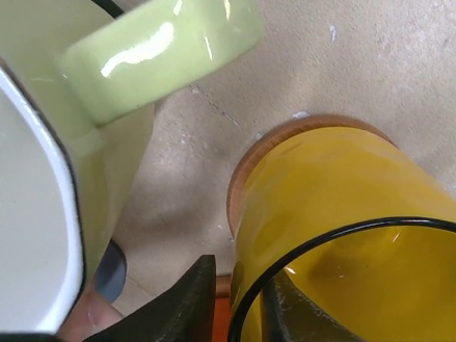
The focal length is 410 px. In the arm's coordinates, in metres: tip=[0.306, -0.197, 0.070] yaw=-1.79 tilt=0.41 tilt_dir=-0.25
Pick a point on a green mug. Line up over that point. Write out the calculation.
Green mug: pixel (42, 87)
Going straight down, the gripper lands at: (238, 263)
Offset right in the picture ≈ -0.028 m
Offset up in the picture ≈ 0.073 m
Picture right, in the arm's axes = (cos(yaw), sin(yaw)) = (cos(-1.79), sin(-1.79)) = (-0.217, -0.976)
Picture up, in the arm's axes = (-sin(yaw), cos(yaw)) = (0.976, -0.217)
Move = offset right * picture right + offset up * picture up = -0.028 * (-0.217, -0.976) + 0.073 * (0.976, -0.217) = (0.077, 0.011) m
Target = tip + move = (0.306, -0.197) + (0.077, 0.011) = (0.383, -0.186) m
Length of the move = sqrt(0.077^2 + 0.011^2) = 0.078 m
Lined up before the move (within 0.02 m)? 0.078 >= 0.02, so no
